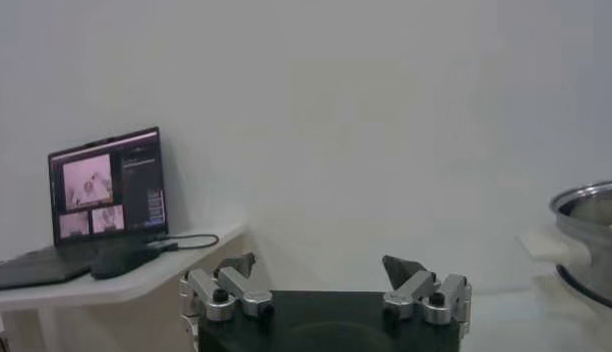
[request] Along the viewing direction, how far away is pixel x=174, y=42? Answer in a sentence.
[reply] From the viewpoint of this photo, pixel x=174, y=42 is 78.0 centimetres away.
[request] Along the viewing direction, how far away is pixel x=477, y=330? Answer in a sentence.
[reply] From the viewpoint of this photo, pixel x=477, y=330 is 51.8 centimetres away.
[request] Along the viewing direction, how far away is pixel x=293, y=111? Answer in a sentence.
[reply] From the viewpoint of this photo, pixel x=293, y=111 is 71.3 centimetres away.
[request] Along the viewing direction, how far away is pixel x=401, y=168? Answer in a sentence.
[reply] From the viewpoint of this photo, pixel x=401, y=168 is 65.9 centimetres away.
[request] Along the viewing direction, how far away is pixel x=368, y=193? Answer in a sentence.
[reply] From the viewpoint of this photo, pixel x=368, y=193 is 67.9 centimetres away.
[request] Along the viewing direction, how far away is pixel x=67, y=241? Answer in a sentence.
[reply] From the viewpoint of this photo, pixel x=67, y=241 is 84.7 centimetres away.
